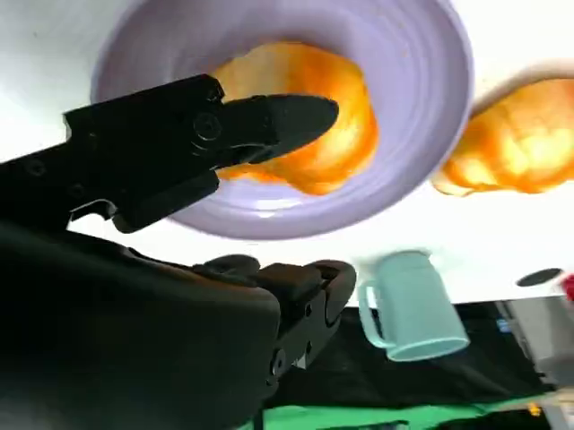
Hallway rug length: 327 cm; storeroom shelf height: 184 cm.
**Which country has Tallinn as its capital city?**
Estonia

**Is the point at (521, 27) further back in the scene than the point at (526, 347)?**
nope

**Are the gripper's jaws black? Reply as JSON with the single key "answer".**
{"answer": "yes"}

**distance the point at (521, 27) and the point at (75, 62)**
223mm or so.

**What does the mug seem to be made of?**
It seems to be made of smooth plastic or glazed ceramic.

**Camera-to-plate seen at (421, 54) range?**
About 174mm from the camera.

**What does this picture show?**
A dark gripper reaches over a purple dish holding a golden-brown, croissant-like pastry, with a similar pastry and a pale blue-green mug nearby on a white surface.

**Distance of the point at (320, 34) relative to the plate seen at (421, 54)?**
52mm or so.

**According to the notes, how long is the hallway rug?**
327 cm

